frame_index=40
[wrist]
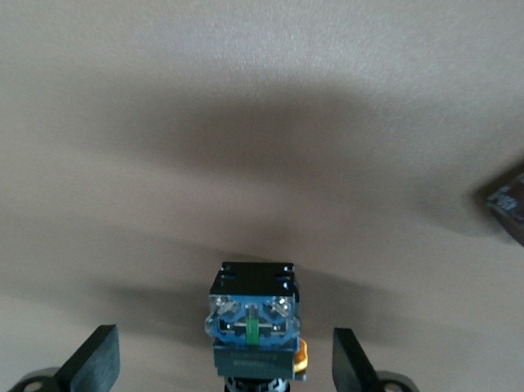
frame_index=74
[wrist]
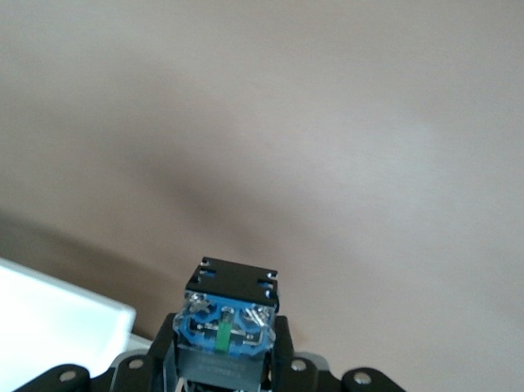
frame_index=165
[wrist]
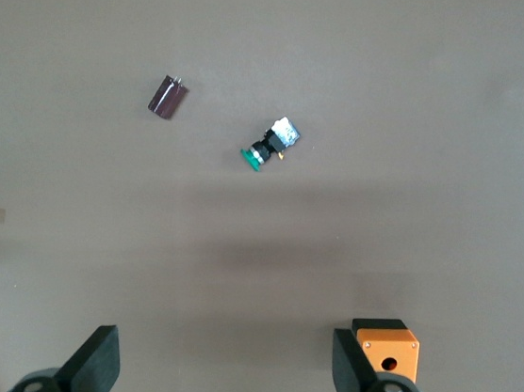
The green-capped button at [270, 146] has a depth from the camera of 49.2 centimeters.
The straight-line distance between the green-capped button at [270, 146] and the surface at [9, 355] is 54.2 centimeters.
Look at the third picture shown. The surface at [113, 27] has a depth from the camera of 48.6 centimeters.
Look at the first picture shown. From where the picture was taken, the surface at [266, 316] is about 13.6 centimeters away.
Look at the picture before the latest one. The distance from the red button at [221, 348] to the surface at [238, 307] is 1.6 centimeters.
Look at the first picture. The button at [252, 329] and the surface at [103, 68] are 11.7 centimeters apart.
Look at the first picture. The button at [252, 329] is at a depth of 13.6 centimeters.
